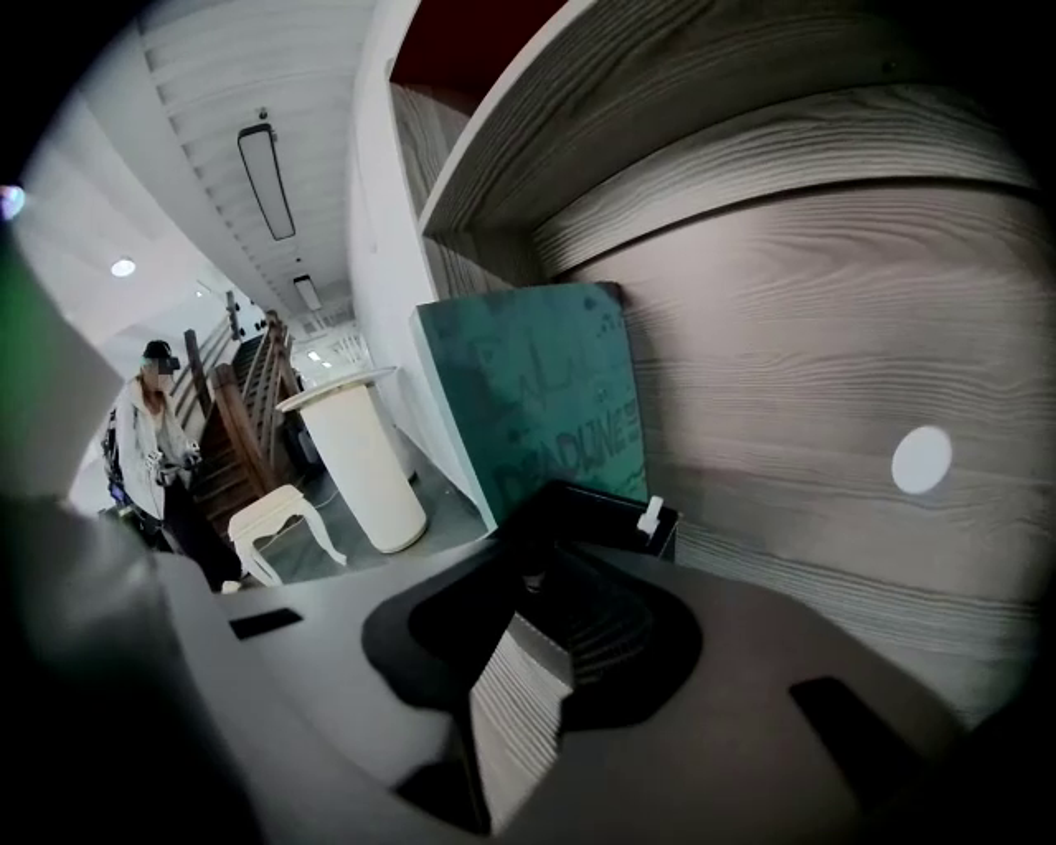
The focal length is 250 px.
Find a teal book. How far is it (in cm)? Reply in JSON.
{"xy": [537, 388], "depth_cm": 16.0}
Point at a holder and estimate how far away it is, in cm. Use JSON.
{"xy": [603, 505], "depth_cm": 14.5}
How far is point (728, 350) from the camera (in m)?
0.15
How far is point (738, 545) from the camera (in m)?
0.19
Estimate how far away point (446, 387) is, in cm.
12.7
